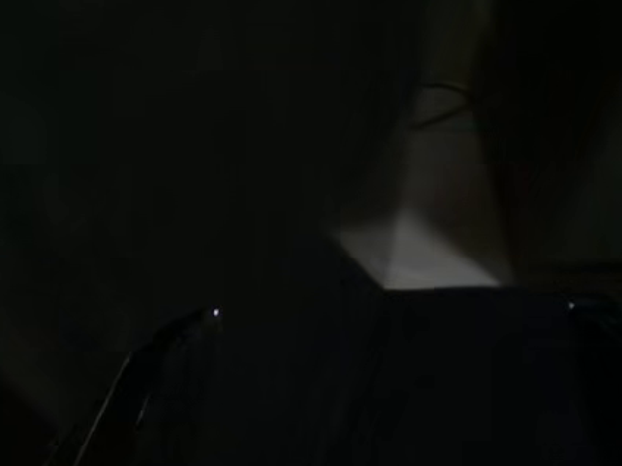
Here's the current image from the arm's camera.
Input: Tell me how far into the scene the spot at (72,452) sits, measured from the camera. Report lengths in cm. Roughly is fine. Number only.
Output: 7
Input: Estimate the distance from the camera to the spot at (478,107). Report lengths in cm. Roughly is fine. Number only.
Output: 85
Input: Which is more close to camera, the spot at (436,258) or the spot at (106,402)?
Output: spot at (106,402)
Input: Range to the spot at (194,397)? Report lengths in cm. Roughly is fine. Number only.
Output: 10
Input: Can you tell if the spot at (179,399) is closer to the camera than the spot at (470,176)? Answer yes or no.
Output: yes
Input: I'd like to know the distance between the spot at (194,397) and the spot at (106,402). Report lengths in cm. Roughly is fine. Number only.
Output: 2
